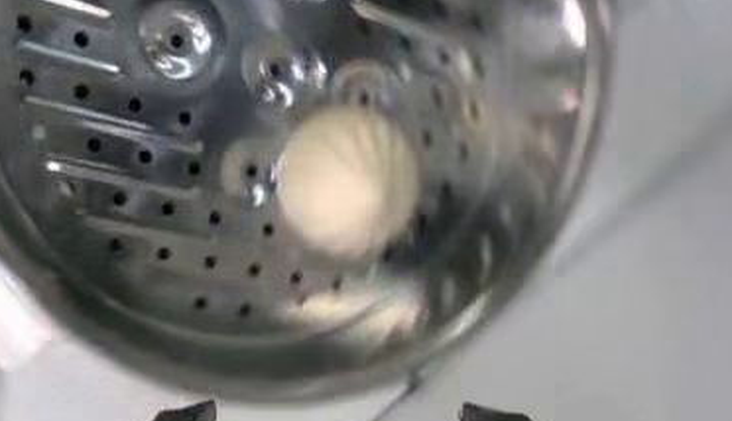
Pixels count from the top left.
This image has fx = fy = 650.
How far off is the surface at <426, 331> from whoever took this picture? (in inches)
12.8 inches
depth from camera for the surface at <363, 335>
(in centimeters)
33.6 centimeters
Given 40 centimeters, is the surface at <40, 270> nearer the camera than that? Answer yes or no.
yes
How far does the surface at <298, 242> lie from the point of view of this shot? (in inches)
14.1 inches
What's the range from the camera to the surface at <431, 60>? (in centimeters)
38.4 centimeters
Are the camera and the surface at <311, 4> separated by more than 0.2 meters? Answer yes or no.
yes
